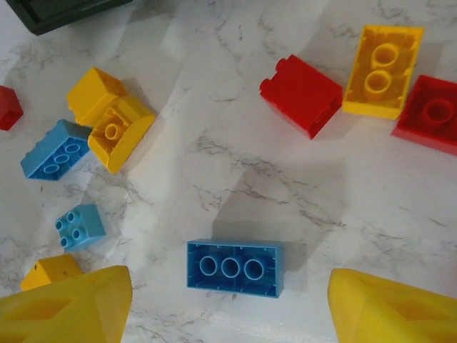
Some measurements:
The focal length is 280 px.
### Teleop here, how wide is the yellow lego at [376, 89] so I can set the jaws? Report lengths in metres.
0.031 meters

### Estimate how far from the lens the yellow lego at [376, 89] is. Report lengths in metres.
0.166 meters

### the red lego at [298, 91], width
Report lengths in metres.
0.032 meters

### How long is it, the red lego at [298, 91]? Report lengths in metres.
0.045 meters

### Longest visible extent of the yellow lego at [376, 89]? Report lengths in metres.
0.051 meters

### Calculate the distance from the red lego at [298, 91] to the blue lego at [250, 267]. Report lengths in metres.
0.115 meters

